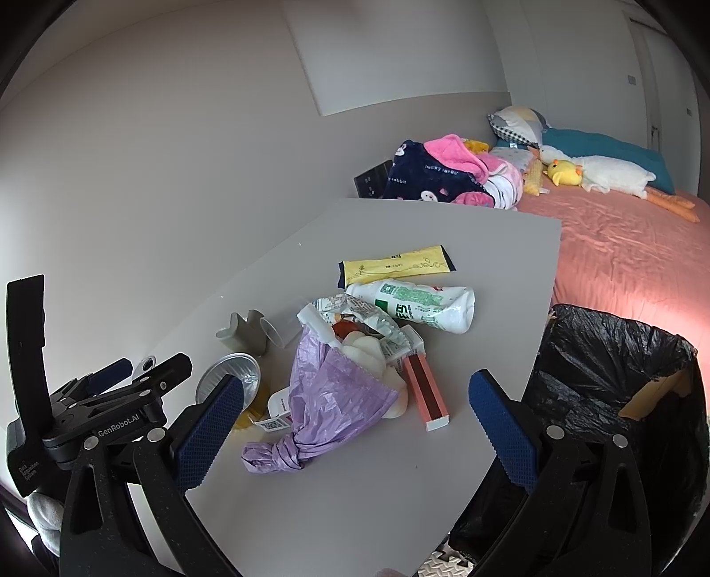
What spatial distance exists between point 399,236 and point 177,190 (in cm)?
38.4

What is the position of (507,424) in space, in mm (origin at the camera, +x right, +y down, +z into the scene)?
(49, 41, 72)

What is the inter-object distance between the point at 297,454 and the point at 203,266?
38.8 cm

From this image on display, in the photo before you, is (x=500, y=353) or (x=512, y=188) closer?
(x=500, y=353)

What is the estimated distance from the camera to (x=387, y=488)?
0.544 feet

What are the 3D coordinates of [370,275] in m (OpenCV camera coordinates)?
(0.019, -0.029, 0.339)

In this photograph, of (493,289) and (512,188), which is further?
(512,188)

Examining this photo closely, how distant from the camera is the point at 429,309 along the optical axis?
23.6cm

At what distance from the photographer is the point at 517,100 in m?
1.787

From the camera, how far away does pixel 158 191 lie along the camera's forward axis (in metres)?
0.334

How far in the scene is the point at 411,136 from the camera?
78.8 cm

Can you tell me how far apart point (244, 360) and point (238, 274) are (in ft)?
0.920

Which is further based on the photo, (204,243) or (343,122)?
(343,122)

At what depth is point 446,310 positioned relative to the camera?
0.743 ft

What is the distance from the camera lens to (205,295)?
1.488ft

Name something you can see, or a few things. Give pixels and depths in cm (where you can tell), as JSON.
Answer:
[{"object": "black-lined bin", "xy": [621, 377]}, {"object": "table", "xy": [499, 255], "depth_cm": 32.5}]

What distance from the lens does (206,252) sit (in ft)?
1.430

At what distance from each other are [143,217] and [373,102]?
651 mm
